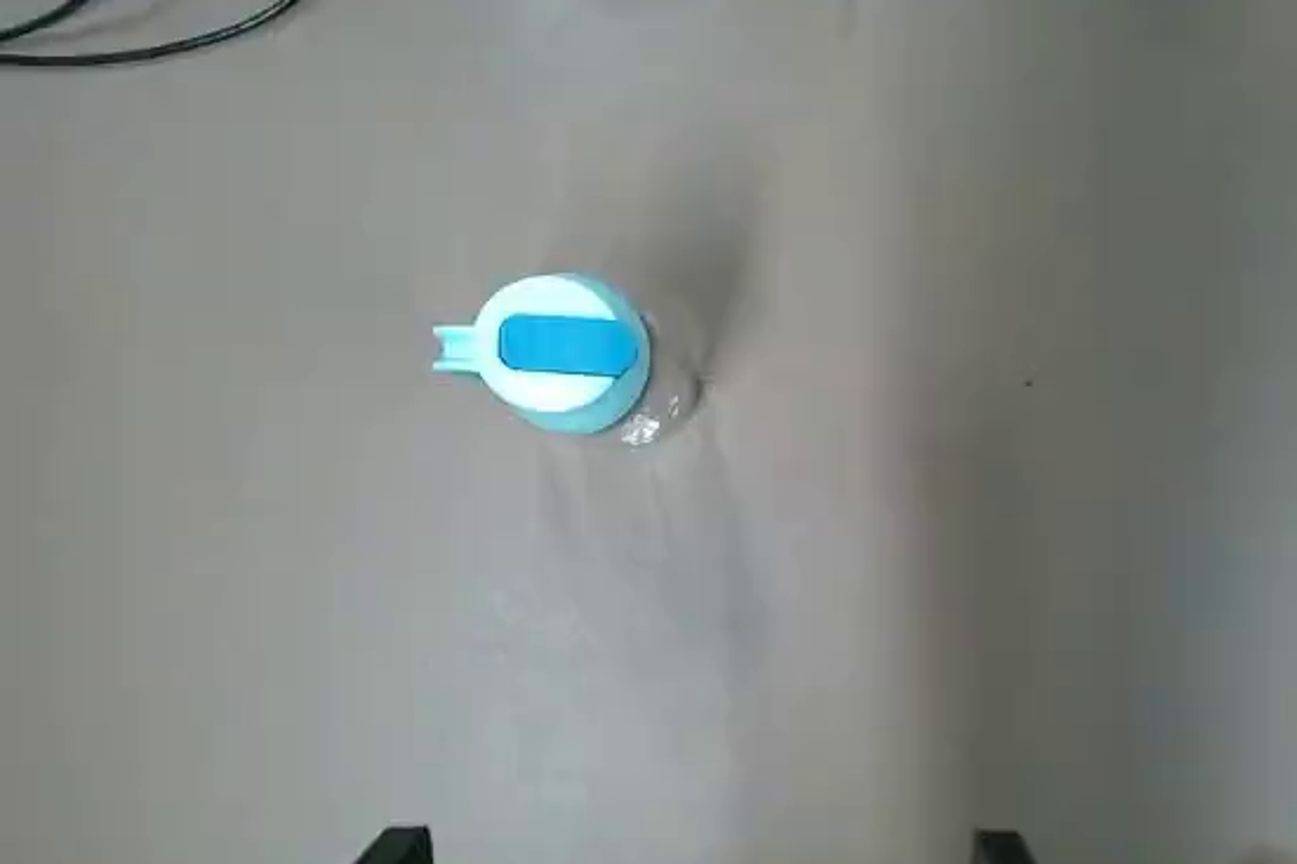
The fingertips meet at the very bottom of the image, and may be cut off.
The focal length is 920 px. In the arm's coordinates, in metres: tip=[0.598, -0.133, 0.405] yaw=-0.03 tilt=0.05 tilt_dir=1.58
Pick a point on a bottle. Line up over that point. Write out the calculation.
Bottle: at (582, 361)
Going straight down, the gripper lands at: (756, 579)
Gap right in the image ≈ -0.063 m
Gap up in the image ≈ 0.108 m
Image right, in the arm's axes = (cos(yaw), sin(yaw)) = (cos(-0.03), sin(-0.03)) = (1.000, -0.030)
Image up, in the arm's axes = (-sin(yaw), cos(yaw)) = (0.030, 1.000)
Move = gap right · image right + gap up · image up = -0.063 · (1.000, -0.030) + 0.108 · (0.030, 1.000) = (-0.060, 0.110) m
Goal = tip + move = (0.598, -0.133) + (-0.060, 0.110) = (0.538, -0.023) m
Length of the move = √((-0.060)² + 0.110²) = 0.125 m
Lined up before moving (within 0.02 m)? 0.125 ≥ 0.02, so no
